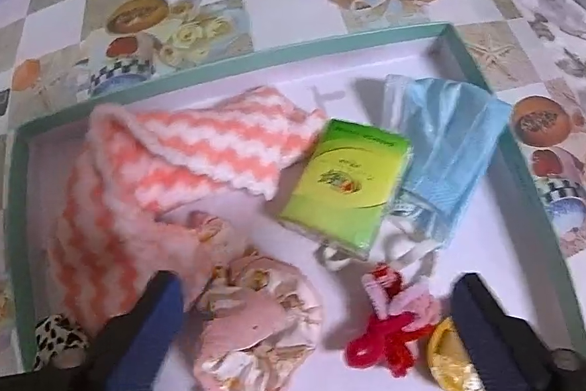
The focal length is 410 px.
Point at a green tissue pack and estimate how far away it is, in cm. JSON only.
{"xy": [340, 199], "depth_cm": 20.1}
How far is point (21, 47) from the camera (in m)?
0.280
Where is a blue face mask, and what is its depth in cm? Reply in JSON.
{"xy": [455, 124], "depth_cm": 21.8}
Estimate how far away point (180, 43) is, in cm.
27.6
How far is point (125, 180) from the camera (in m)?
0.162
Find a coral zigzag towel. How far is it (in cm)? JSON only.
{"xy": [146, 162], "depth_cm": 17.3}
